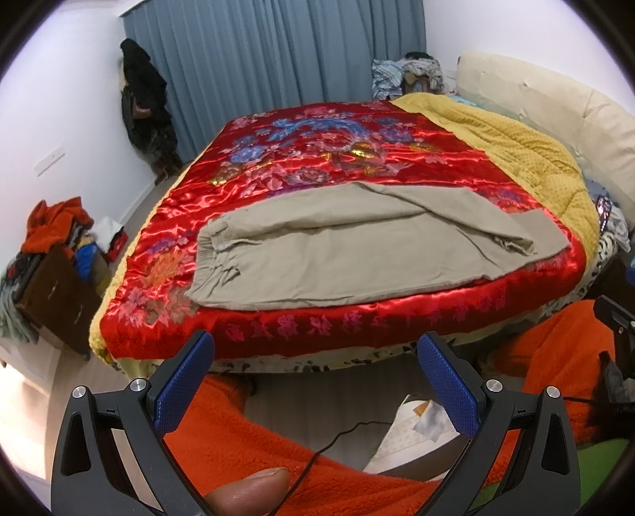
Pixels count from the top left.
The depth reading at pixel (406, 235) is 0.48 m.
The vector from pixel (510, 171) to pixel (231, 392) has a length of 1.13 m.
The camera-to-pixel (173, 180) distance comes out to 2.24 m.
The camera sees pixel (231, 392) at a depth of 0.44 m.
